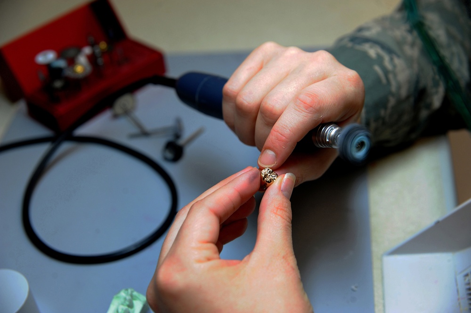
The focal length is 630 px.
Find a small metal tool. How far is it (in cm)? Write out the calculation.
Location: (164, 131)
Endpoints: (128, 136), (182, 127)
Apparent size = √((182 − 128)² + (136 − 127)²) = 55 px
Physical size ≈ 4.3 cm
Distance from the camera = focal length × physical size ÷ apparent size = 630 × 4.3 ÷ 55 = 49.3 cm
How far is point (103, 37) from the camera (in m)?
0.57
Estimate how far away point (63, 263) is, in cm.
39.8
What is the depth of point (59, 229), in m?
0.42
